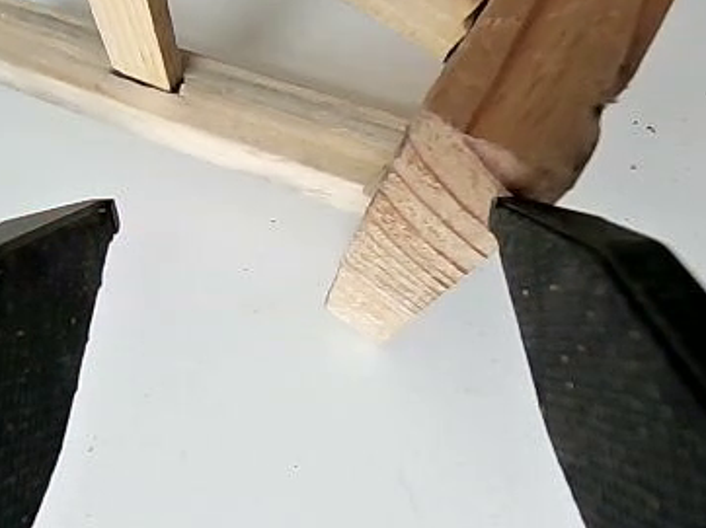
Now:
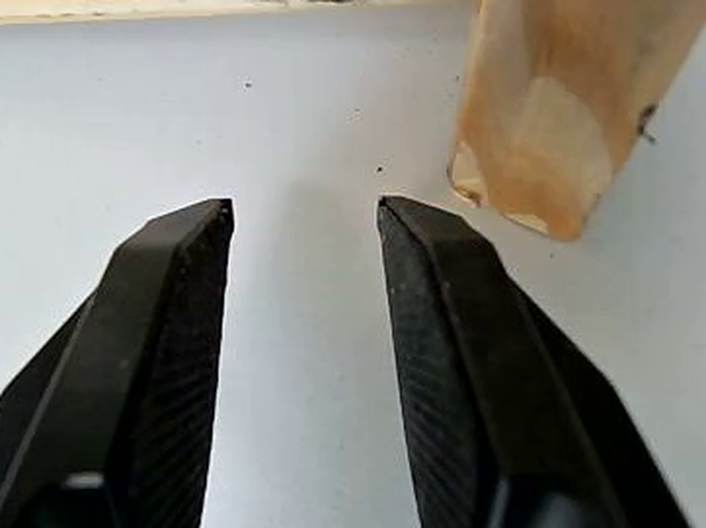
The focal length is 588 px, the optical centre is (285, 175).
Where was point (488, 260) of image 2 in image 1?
on the gripper
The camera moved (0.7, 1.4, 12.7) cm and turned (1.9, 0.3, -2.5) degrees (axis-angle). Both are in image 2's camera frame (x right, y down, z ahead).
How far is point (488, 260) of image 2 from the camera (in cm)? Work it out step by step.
In image 1: it moves with the camera, so can't triangulate
Depth ≈ 7.1 cm
